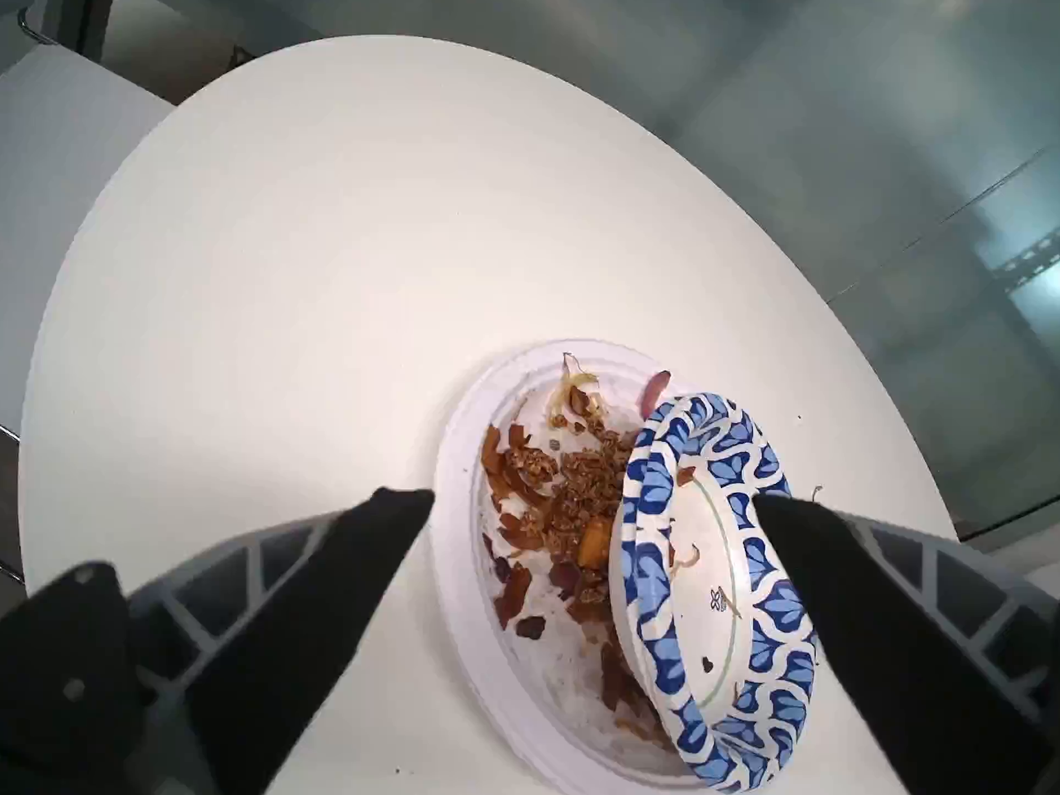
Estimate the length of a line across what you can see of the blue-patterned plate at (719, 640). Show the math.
Physical size ≈ 16.4 cm
Opposite edges: (676, 399), (741, 790)
Size in pixels = √((741 - 676)² + (790 - 399)²) = 396 px
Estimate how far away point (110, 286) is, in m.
0.19
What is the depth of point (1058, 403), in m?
1.21
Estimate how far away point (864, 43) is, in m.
0.71
